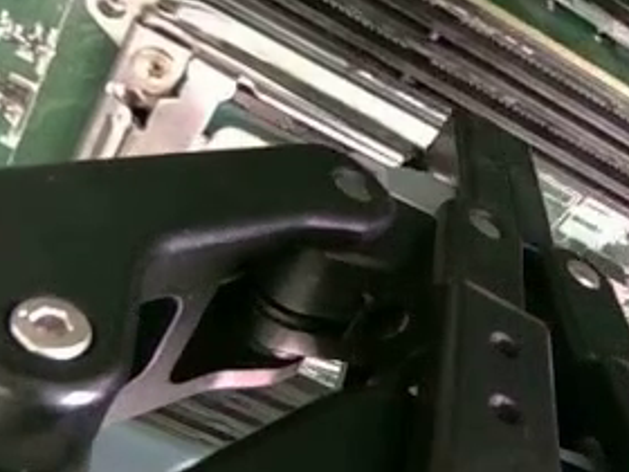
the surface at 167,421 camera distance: 9.7 inches
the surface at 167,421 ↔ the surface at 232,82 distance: 4.4 inches
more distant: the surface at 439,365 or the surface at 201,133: The surface at 201,133
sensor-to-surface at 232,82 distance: 6.7 inches
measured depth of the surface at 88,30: 6.9 inches
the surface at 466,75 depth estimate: 6.6 inches
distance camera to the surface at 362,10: 6.3 inches
